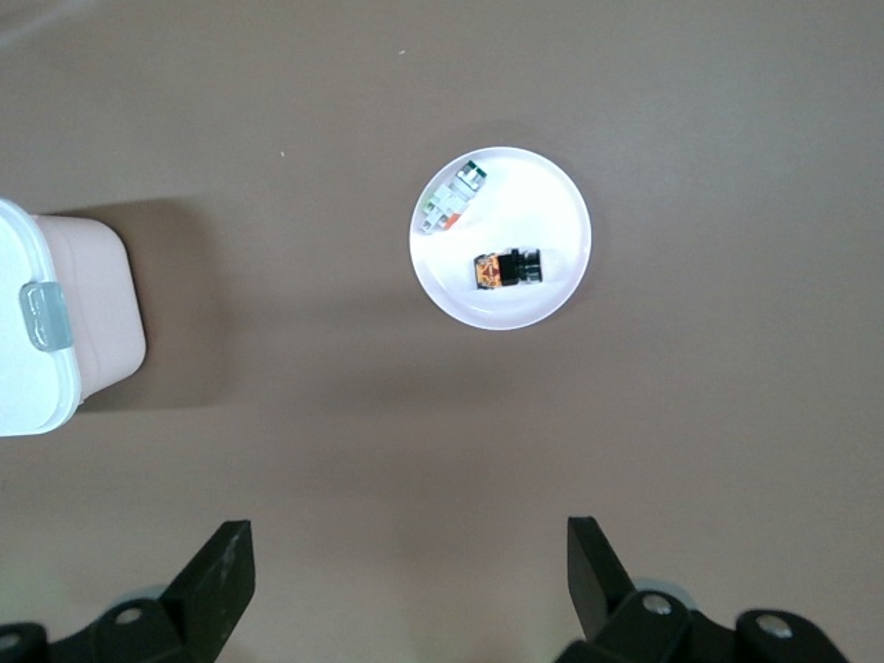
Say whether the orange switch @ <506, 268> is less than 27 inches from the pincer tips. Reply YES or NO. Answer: YES
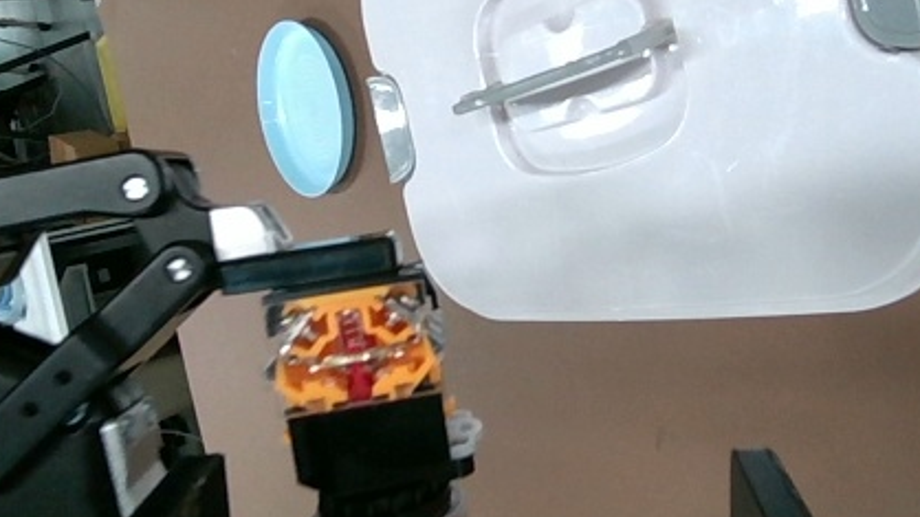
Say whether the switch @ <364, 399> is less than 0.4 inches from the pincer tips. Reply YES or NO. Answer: NO
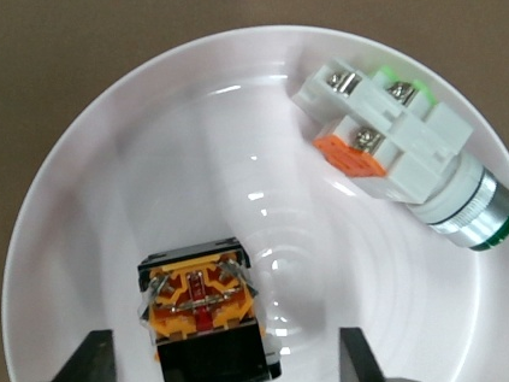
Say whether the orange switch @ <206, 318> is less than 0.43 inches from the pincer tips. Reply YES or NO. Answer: NO
